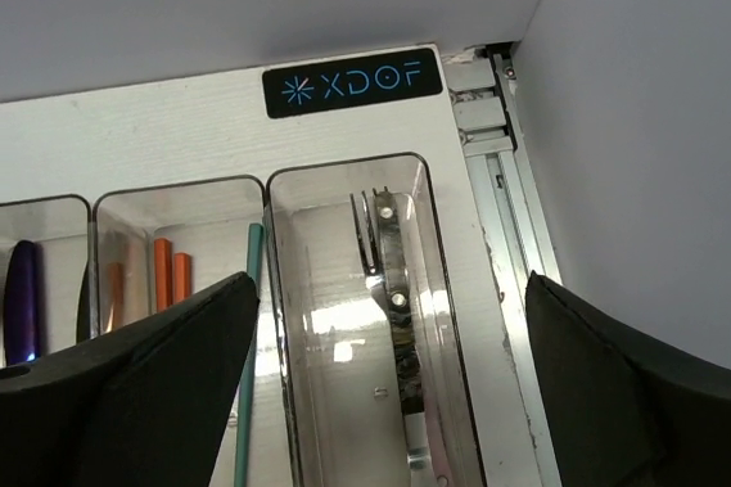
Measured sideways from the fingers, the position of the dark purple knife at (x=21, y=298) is 20 cm to the left.
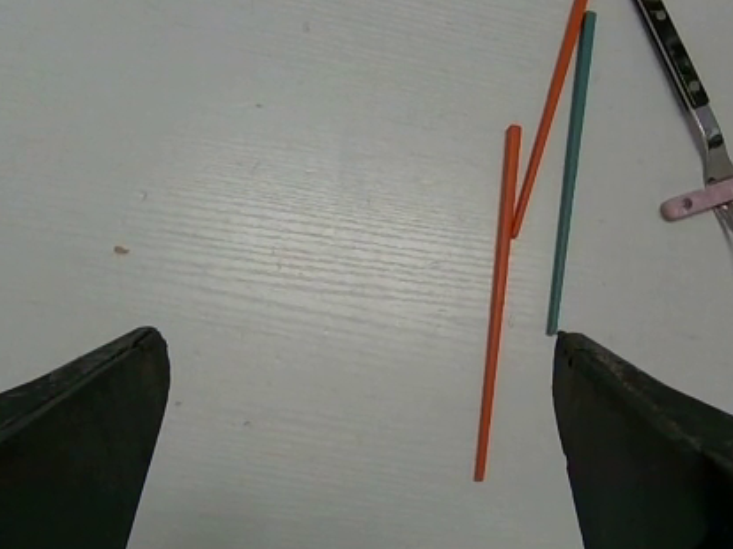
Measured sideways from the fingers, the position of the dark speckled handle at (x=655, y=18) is 16 cm to the right.
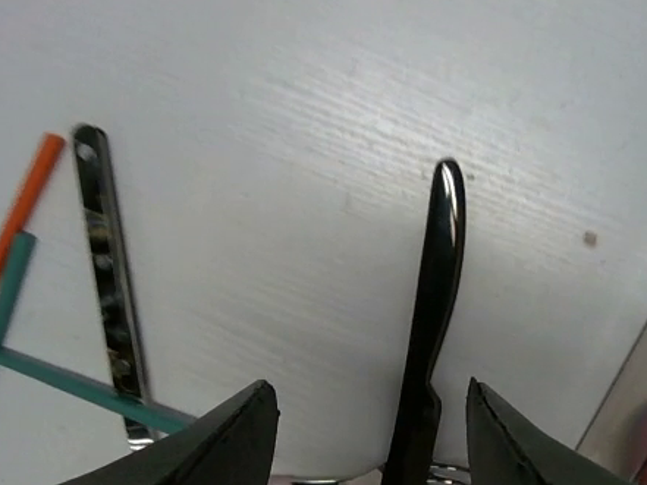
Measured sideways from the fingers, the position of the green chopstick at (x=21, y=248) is 16 cm to the left.
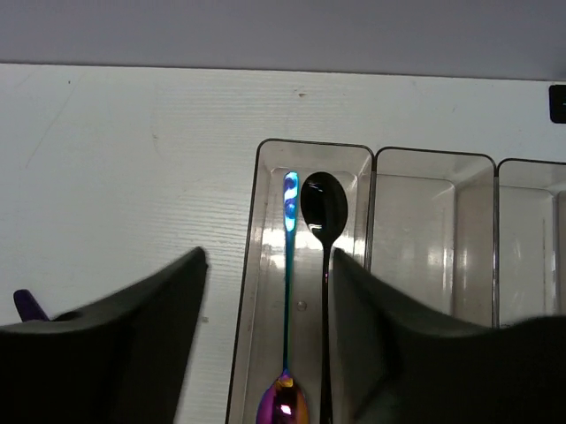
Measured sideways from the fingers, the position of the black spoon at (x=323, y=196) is 4 cm to the right.
